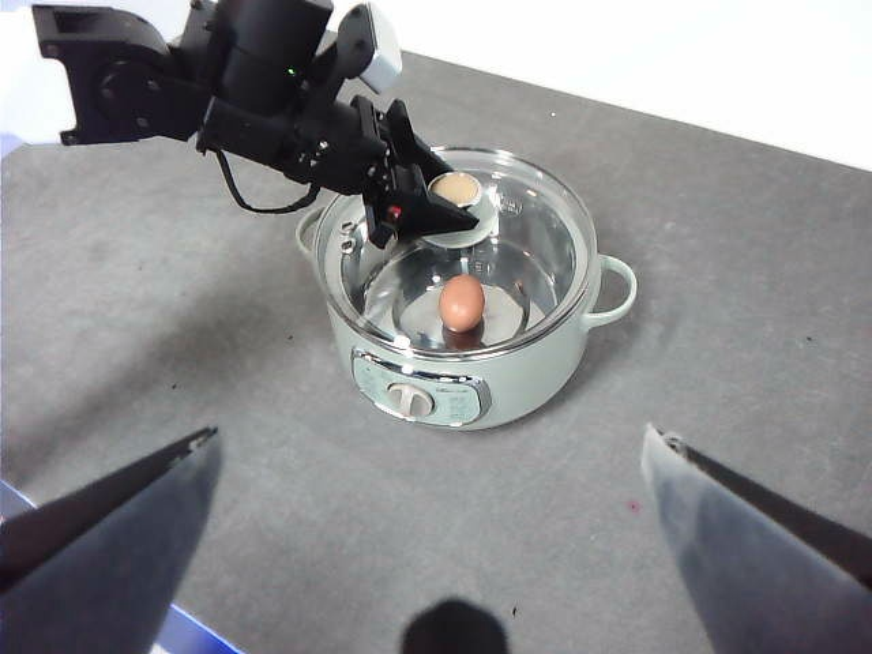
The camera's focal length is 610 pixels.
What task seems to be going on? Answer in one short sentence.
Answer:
A robot arm seems to be placing or removing a small pale cup-like item in a cooking pot.
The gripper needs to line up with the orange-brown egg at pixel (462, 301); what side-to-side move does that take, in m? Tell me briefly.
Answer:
Just about 0.015 meters right.
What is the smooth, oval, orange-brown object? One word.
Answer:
Egg
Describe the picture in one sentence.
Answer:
A black robot arm reaches into a pale electric pot with a control knob on a grey surface, with the camera's own gripper fingers visible at the bottom edges.
